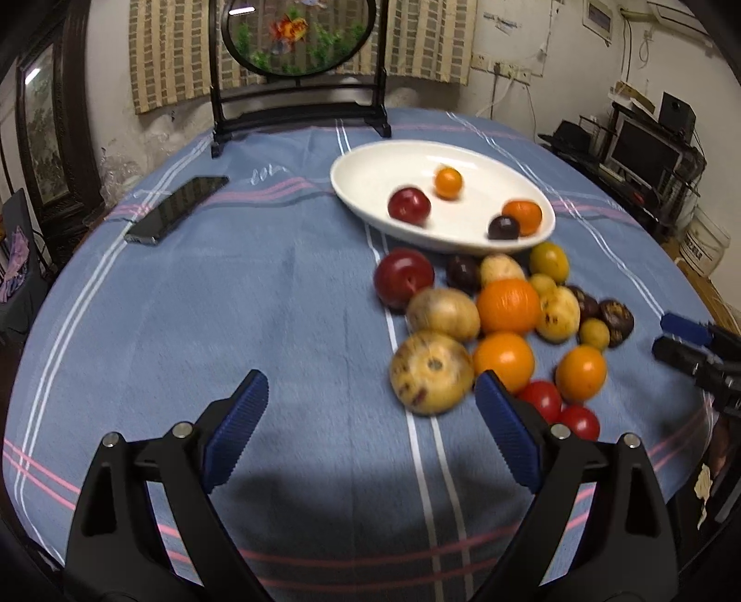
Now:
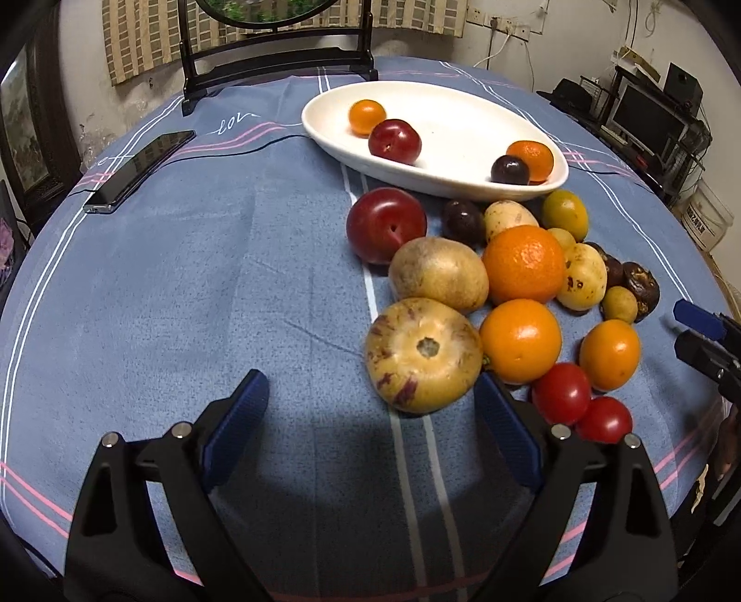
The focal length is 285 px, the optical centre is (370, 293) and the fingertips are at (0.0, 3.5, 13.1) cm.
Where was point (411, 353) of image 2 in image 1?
[423, 369]
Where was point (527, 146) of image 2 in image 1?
[519, 205]
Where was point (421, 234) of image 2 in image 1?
[430, 284]
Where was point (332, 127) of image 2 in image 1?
[356, 188]
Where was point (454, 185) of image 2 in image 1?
[456, 245]
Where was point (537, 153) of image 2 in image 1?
[527, 210]
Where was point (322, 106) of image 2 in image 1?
[346, 167]
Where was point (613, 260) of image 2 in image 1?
[590, 298]
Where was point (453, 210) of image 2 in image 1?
[455, 266]
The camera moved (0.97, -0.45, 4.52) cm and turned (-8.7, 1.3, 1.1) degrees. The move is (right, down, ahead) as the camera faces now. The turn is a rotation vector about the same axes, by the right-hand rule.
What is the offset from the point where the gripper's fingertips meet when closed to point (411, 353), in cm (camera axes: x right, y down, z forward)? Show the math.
In image 1: (423, 369)
Lens distortion: too large to triangulate
Depth by eye ≈ 9.7 cm
Right of the camera = (x − centre x) × depth / focal length = (411 − 370) × 9.7 / 285 = 1.4 cm
Down from the camera = (y − centre y) × depth / focal length = (353 − 293) × 9.7 / 285 = 2.0 cm
From the fingertips = (right, down, depth) − fingertips = (1.4, 2.0, 9.7) − (0.0, 3.5, 13.1) = (1.4, -1.5, -3.4) cm
Is that point where the fingertips would close? no
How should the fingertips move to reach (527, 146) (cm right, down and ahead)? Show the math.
In image 1: (519, 205)
Lens distortion: too large to triangulate
Depth by eye ≈ 18.9 cm
Right of the camera ≈ 13.2 cm
Down from the camera ≈ -12.4 cm
From the fingertips = (right, down, depth) − fingertips = (13.2, -12.4, 18.9) − (0.0, 3.5, 13.1) = (13.2, -15.9, 5.8) cm
Is that point where the fingertips would close? no
